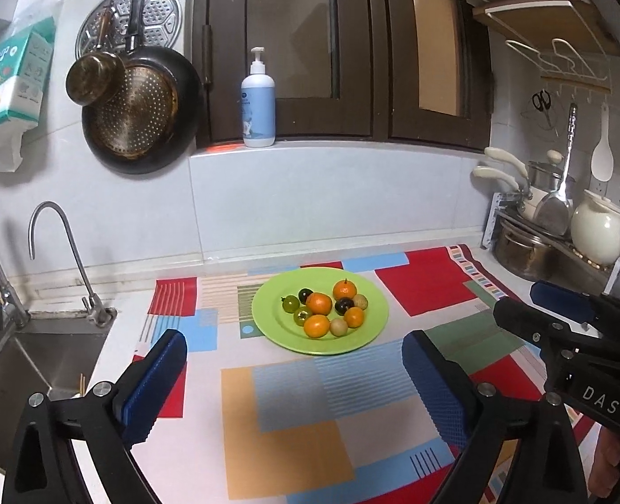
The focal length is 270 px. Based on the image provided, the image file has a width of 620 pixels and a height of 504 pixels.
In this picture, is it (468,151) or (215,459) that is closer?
(215,459)

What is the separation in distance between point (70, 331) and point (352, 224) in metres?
0.632

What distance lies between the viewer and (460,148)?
2.015 feet

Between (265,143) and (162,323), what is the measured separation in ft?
1.177

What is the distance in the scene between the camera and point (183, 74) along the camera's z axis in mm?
321

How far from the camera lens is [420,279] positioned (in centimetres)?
53.4

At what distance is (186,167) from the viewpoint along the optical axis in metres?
0.424

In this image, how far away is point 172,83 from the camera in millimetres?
316

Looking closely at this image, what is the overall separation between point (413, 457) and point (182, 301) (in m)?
0.439

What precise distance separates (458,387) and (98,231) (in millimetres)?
590

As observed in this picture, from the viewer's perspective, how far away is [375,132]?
0.548 m

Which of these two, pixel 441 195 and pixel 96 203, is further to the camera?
pixel 441 195

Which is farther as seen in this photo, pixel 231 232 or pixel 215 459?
pixel 231 232

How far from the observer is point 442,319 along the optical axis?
424 mm

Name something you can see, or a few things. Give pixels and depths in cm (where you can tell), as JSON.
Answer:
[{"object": "steel sink", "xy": [9, 354]}, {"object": "soap bottle", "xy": [258, 104], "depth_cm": 41.3}, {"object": "green plate", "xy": [371, 325], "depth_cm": 39.6}]

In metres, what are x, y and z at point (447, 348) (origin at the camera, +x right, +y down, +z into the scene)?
(0.214, 0.146, 0.365)

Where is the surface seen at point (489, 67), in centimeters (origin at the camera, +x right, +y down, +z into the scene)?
(52.1, -52.3, 51.5)

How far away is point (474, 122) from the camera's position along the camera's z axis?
1.930 ft
